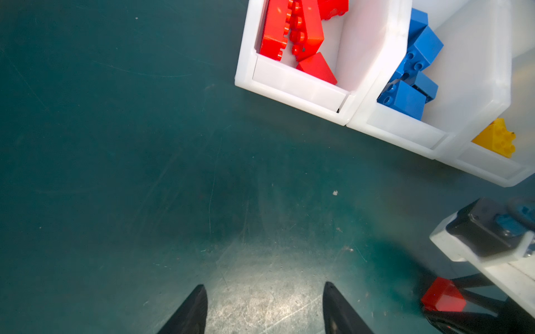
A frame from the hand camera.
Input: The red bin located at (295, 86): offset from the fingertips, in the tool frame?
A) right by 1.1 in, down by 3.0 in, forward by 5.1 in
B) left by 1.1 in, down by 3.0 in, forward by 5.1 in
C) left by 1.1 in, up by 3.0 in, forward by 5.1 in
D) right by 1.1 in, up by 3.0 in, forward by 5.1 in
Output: D
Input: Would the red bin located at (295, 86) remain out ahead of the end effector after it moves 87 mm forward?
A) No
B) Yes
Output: B
